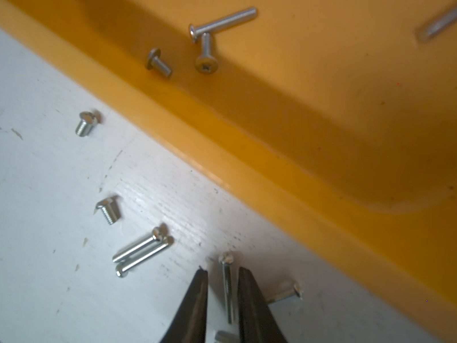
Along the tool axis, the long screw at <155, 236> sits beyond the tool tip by 1.4 centimeters.
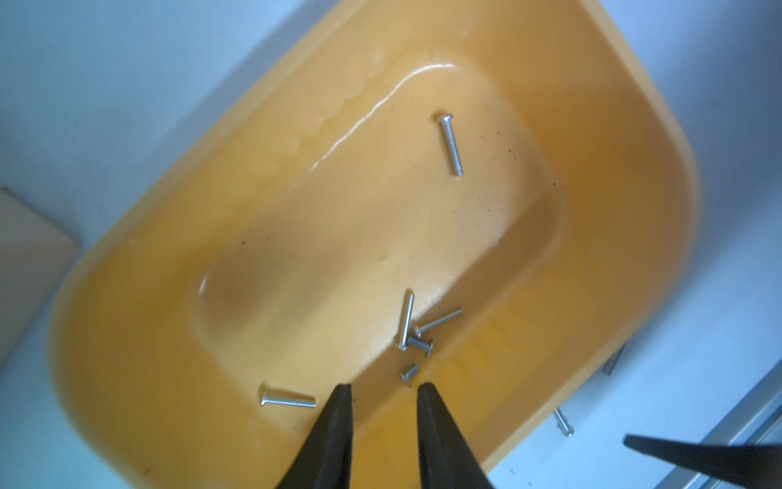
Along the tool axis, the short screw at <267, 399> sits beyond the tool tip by 4.6 centimeters.
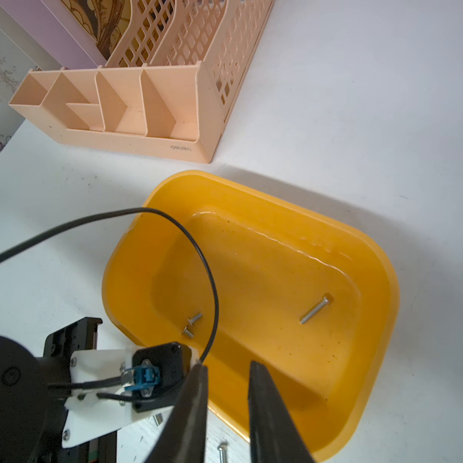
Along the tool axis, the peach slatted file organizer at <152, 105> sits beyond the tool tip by 32.1 centimeters.
